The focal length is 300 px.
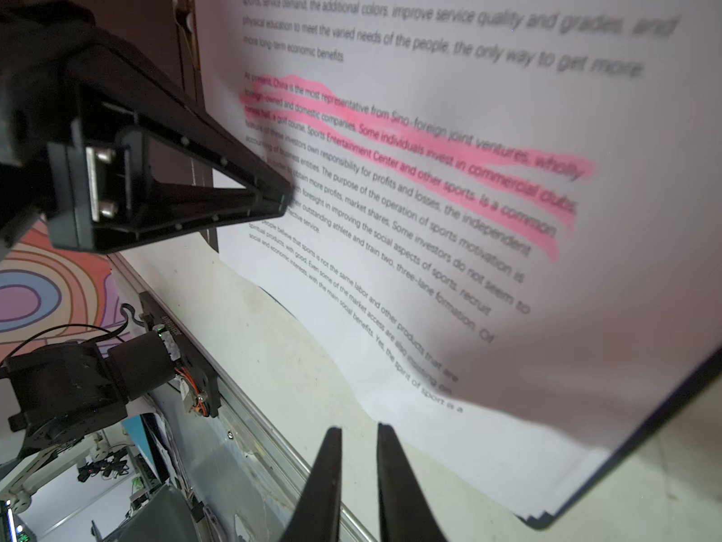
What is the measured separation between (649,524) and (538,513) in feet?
0.113

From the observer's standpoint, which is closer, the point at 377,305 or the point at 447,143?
the point at 447,143

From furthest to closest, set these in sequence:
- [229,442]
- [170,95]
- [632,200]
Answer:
[229,442] → [170,95] → [632,200]

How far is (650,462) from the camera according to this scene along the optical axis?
0.085 meters

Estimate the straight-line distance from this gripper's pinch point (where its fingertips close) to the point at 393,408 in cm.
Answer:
6.1

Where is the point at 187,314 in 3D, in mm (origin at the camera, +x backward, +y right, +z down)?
(-332, -192, 44)

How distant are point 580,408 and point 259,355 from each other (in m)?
0.210

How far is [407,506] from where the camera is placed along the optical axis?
0.207 ft

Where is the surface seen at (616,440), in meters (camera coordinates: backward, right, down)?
(-0.089, 0.074, 0.046)

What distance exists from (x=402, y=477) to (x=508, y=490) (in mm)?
78

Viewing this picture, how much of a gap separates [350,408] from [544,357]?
0.116 m

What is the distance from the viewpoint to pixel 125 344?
348 millimetres

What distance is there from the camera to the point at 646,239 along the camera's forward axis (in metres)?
0.070

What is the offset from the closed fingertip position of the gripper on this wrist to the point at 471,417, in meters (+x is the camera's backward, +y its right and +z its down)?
(-0.026, 0.046, 0.004)

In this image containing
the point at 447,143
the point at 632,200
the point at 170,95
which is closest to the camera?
the point at 632,200

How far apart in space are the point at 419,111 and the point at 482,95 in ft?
0.062

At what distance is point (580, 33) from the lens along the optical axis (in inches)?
2.58

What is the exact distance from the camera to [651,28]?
2.33 inches

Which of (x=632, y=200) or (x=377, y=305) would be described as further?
(x=377, y=305)

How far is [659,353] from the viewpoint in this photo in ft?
0.248

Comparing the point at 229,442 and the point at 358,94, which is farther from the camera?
the point at 229,442

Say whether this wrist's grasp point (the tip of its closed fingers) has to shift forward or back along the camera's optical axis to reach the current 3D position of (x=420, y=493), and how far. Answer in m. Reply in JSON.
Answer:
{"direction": "back", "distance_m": 0.028}

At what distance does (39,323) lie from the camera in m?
0.511

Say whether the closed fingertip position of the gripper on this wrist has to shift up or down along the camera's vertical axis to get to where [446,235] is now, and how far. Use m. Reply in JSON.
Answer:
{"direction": "up", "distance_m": 0.061}

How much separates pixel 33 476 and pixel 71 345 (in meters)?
1.008

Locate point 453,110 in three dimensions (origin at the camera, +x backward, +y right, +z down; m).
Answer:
(-0.087, 0.026, -0.043)

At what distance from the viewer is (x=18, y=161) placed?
0.081 m
